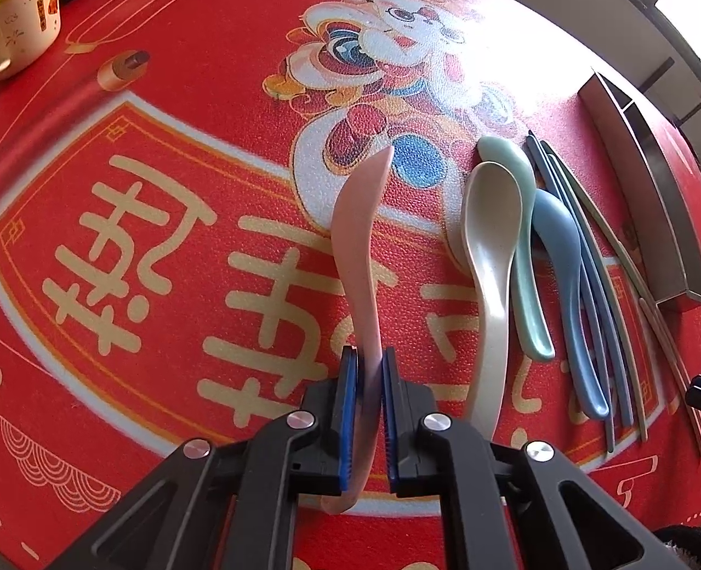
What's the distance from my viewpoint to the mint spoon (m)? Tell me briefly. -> 0.156 meters, roughly.
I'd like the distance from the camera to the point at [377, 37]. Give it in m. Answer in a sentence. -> Its depth is about 0.213 meters.
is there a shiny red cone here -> no
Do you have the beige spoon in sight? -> yes
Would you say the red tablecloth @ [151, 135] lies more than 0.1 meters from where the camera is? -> yes
